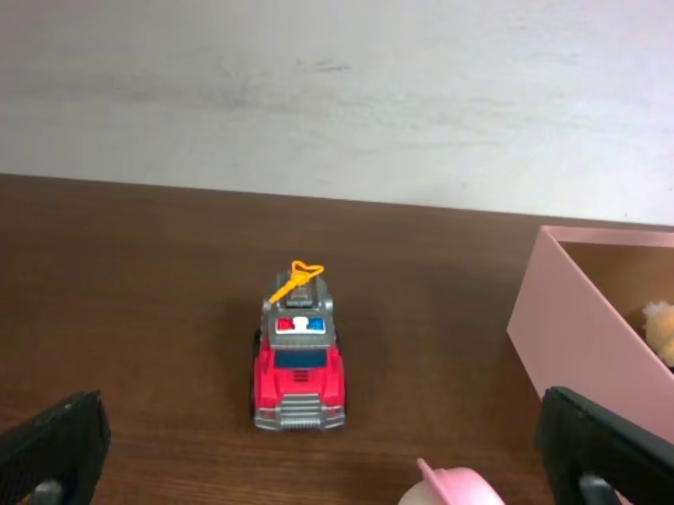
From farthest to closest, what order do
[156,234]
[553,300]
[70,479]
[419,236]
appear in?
[419,236] > [156,234] > [553,300] > [70,479]

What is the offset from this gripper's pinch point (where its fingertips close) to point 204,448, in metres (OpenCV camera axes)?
(-0.079, 0.087, 0.183)

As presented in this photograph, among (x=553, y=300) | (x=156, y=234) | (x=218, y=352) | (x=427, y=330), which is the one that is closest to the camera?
(x=553, y=300)

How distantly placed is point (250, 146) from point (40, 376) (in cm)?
38.4

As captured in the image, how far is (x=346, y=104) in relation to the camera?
57.6cm

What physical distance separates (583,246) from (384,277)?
0.597 ft

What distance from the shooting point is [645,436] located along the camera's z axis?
0.231 ft

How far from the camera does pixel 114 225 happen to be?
527mm

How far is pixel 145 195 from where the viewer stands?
606 mm

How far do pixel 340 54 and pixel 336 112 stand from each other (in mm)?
70

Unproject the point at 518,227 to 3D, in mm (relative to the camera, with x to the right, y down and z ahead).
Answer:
(232, -32, 588)

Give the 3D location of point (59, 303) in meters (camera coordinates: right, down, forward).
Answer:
(-0.245, 0.045, 0.394)

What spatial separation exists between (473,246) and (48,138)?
1.928 ft

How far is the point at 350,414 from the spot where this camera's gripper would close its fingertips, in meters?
0.227

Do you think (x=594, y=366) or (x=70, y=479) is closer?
(x=70, y=479)

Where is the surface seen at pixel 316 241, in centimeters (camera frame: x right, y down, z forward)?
(-2.4, -1.2, 52.3)

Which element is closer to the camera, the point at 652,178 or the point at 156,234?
the point at 156,234

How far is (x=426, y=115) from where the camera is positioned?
576mm

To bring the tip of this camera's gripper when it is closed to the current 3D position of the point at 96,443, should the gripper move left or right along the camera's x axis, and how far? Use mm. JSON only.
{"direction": "left", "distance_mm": 46}

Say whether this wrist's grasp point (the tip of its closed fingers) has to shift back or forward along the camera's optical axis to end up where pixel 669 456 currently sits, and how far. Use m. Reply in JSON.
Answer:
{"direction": "back", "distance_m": 0.030}

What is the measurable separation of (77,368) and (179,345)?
7.2 centimetres

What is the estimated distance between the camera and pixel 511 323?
390mm

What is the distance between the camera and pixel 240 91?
0.575 meters

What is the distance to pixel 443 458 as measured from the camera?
0.932 ft

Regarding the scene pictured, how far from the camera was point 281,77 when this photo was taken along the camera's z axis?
0.564m

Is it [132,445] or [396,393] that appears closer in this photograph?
[132,445]

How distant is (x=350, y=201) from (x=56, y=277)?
1.198 feet
